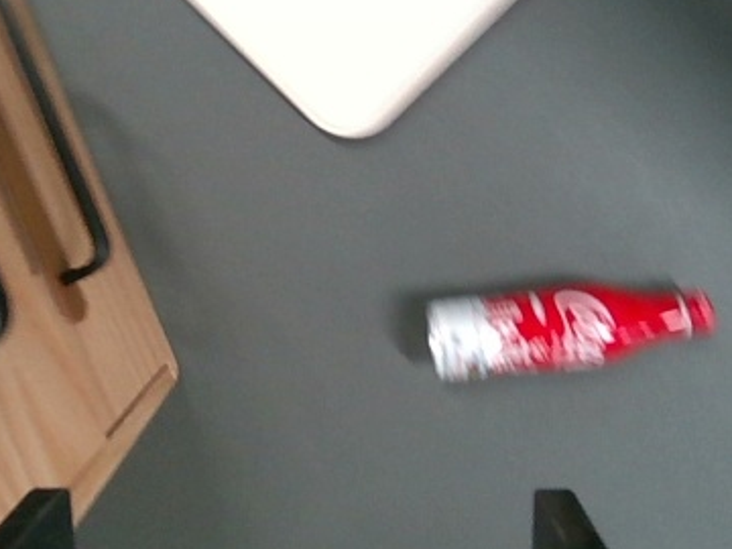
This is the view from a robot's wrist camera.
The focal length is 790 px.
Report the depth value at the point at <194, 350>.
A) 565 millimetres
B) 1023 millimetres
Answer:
A) 565 millimetres
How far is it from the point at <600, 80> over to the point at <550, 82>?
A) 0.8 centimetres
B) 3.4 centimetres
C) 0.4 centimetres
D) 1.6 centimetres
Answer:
B) 3.4 centimetres
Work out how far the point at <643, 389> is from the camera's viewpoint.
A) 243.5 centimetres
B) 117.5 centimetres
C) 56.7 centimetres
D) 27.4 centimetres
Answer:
C) 56.7 centimetres
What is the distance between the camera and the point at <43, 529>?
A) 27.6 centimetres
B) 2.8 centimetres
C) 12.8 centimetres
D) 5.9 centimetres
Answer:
C) 12.8 centimetres
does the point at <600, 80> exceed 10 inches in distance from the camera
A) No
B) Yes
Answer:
B) Yes
